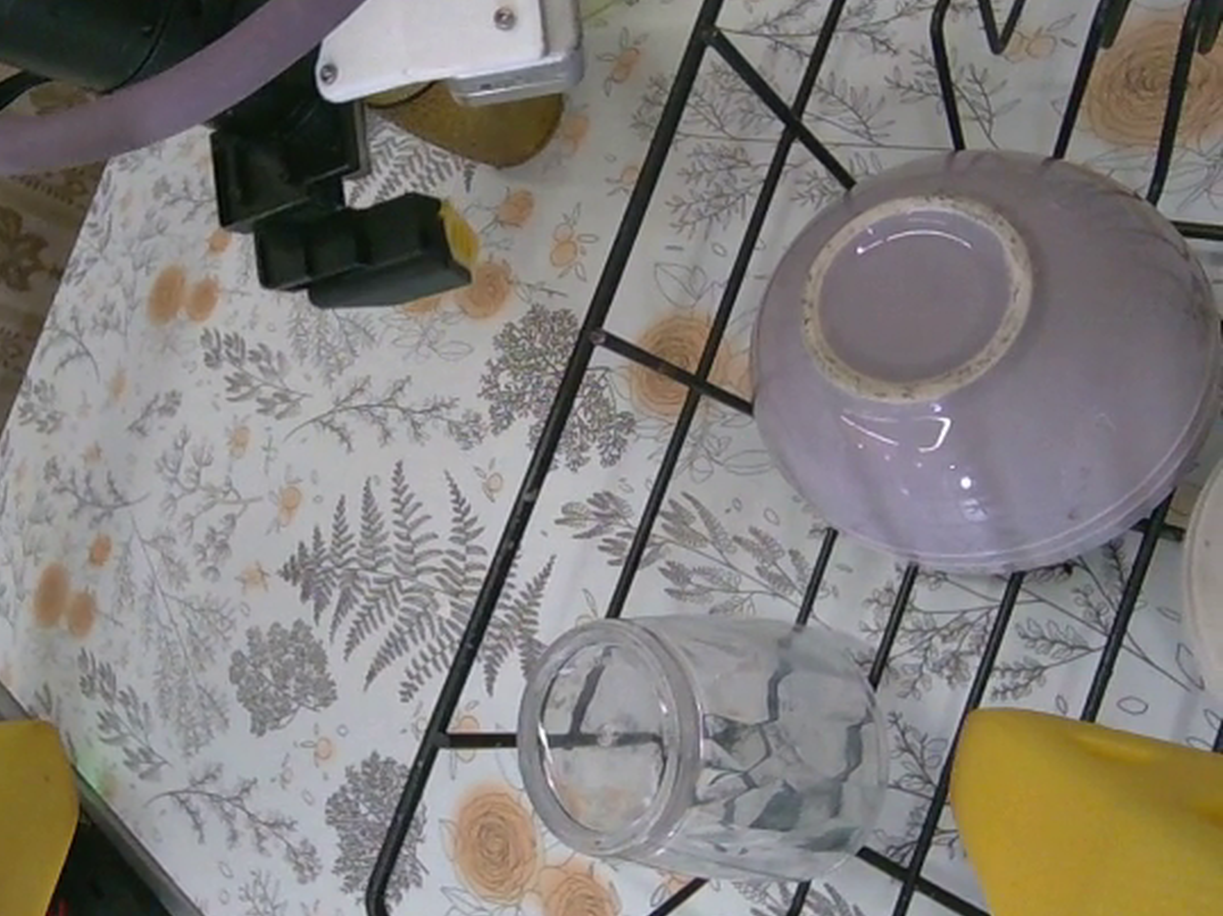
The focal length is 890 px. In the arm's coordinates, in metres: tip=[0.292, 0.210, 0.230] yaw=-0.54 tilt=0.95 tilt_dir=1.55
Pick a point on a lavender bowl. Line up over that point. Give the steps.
Lavender bowl: pixel (983, 376)
Going straight down, the gripper lands at: (928, 735)
Gap right in the picture ≈ 0.041 m
Gap up in the picture ≈ 0.074 m
Picture right, in the arm's axes = (cos(yaw), sin(yaw)) = (cos(-0.54), sin(-0.54)) = (0.858, -0.514)
Picture up, in the arm's axes = (-sin(yaw), cos(yaw)) = (0.514, 0.858)
Move = gap right * picture right + gap up * picture up = 0.041 * (0.858, -0.514) + 0.074 * (0.514, 0.858) = (0.073, 0.042) m
Target = tip + move = (0.292, 0.210) + (0.073, 0.042) = (0.365, 0.252) m
Distance to move = sqrt(0.073^2 + 0.042^2) = 0.084 m
Lined up before the move (within 0.02 m)? 0.084 >= 0.02, so no
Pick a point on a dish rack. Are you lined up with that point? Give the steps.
Dish rack: pixel (696, 382)
Going straight down, the gripper lands at: (928, 735)
Gap right in the picture ≈ -0.033 m
Gap up in the picture ≈ 0.098 m
Picture right, in the arm's axes = (cos(yaw), sin(yaw)) = (cos(-0.54), sin(-0.54)) = (0.858, -0.514)
Picture up, in the arm's axes = (-sin(yaw), cos(yaw)) = (0.514, 0.858)
Move = gap right * picture right + gap up * picture up = -0.033 * (0.858, -0.514) + 0.098 * (0.514, 0.858) = (0.022, 0.101) m
Target = tip + move = (0.292, 0.210) + (0.022, 0.101) = (0.314, 0.311) m
Distance to move = sqrt(0.022^2 + 0.101^2) = 0.103 m
Lined up (within 0.02 m)? 0.103 >= 0.02, so no
